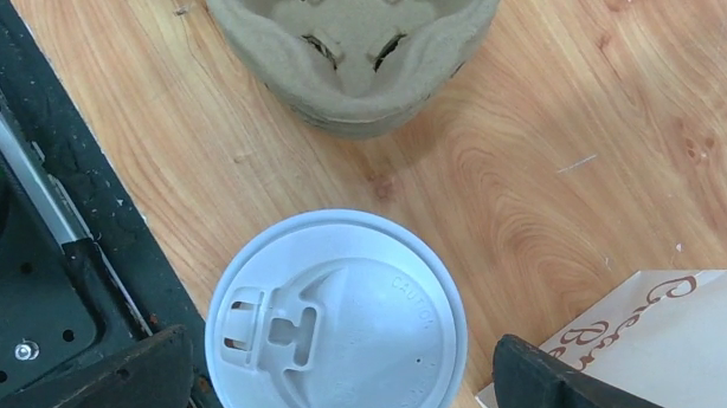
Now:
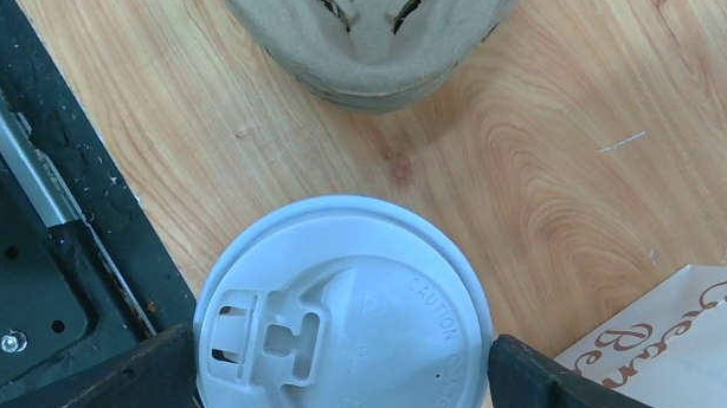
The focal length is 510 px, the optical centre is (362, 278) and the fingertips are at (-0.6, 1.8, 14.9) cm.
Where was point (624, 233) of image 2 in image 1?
[582, 243]
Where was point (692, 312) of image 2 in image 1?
[640, 308]
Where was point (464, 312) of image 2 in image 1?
[439, 305]
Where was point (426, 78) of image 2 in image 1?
[404, 108]
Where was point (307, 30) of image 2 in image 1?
[301, 67]
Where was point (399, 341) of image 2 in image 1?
[385, 330]
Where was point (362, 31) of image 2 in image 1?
[348, 69]
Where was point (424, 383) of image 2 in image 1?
[407, 367]
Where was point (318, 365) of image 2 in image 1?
[315, 353]
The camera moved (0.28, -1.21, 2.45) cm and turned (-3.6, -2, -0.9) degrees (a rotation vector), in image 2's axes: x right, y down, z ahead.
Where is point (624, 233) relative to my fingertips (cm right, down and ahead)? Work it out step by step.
Match in image 1: (582, 243)
Lens distortion: small
Without the rotation = (582, 243) rotated by (3.6, 2, 0.9) degrees = (606, 213)
Disparity in y = 213 - 233 = -20 px
Pixels from centre = 213 - 278 = -65 px
Depth = (focal length * move down - pixels from centre * move ahead) / disparity = (510 * (-1.21) - (-65) * 2.45) / (-20) = (-617.1 - (-159.25)) / (-20) = -457.85 / (-20) = 22.9 cm
Right of the camera = (x - centre x) * depth / focal length = (624 - 362) * 22.9 / 510 = 11.8 cm
Down from the camera = (y - centre y) * depth / focal length = (233 - 278) * 22.9 / 510 = -2.0 cm
From the fingertips = (right, down, depth) - fingertips = (11.8, -2.0, 22.9) - (-0.6, 1.8, 14.9) = (12.4, -3.8, 8.0) cm
If I closed now, would that point be between the fingertips? no
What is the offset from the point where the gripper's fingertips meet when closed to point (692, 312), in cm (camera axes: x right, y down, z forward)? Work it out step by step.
Match in image 1: (640, 308)
Lens distortion: small
Without the rotation = (640, 308) rotated by (3.6, 2, 0.9) degrees = (663, 281)
Disparity in y = 281 - 312 = -31 px
Pixels from centre = 281 - 278 = 3 px
Depth = (focal length * move down - pixels from centre * move ahead) / disparity = (510 * (-1.21) - 3 * 2.45) / (-31) = (-617.1 - 7.35) / (-31) = -624.45 / (-31) = 20.1 cm
Right of the camera: about 13.2 cm
Down from the camera: about 1.4 cm
From the fingertips = (right, down, depth) - fingertips = (13.2, 1.4, 20.1) - (-0.6, 1.8, 14.9) = (13.8, -0.4, 5.2) cm
If I closed now, would that point be between the fingertips? no
